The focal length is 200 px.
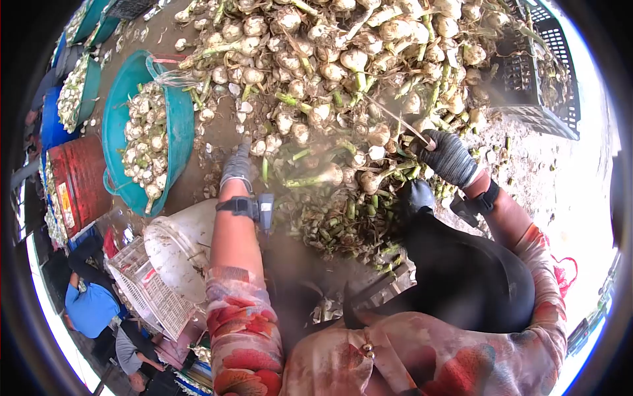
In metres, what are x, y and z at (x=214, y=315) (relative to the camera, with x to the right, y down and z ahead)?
(-0.146, 0.161, 0.227)

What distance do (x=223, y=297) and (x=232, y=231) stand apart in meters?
0.108

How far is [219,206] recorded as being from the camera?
329 mm

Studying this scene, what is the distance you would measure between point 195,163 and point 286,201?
350 millimetres

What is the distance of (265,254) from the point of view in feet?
2.170

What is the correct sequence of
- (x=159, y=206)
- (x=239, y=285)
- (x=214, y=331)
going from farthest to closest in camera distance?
(x=159, y=206)
(x=239, y=285)
(x=214, y=331)

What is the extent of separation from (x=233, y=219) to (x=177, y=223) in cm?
23.3

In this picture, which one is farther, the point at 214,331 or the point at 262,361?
the point at 214,331

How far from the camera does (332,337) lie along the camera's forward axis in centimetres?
21.6

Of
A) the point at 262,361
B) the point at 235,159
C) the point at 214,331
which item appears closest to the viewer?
the point at 262,361

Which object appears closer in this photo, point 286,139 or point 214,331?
point 214,331

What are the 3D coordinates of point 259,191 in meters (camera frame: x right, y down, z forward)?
(-0.169, -0.029, 0.576)

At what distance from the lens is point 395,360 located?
149 mm

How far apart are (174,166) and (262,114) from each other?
284 millimetres

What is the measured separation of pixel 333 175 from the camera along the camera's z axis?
444 millimetres

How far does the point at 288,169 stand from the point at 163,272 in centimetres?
51.8

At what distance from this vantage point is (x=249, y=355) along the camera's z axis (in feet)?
0.576

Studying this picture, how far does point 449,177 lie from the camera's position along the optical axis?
0.291 m

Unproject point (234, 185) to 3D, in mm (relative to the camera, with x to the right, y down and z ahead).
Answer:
(-149, -29, 342)

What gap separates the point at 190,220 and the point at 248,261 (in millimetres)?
272

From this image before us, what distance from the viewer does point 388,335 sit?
0.181 meters

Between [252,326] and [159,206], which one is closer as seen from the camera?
[252,326]

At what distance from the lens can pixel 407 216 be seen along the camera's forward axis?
1.601 feet
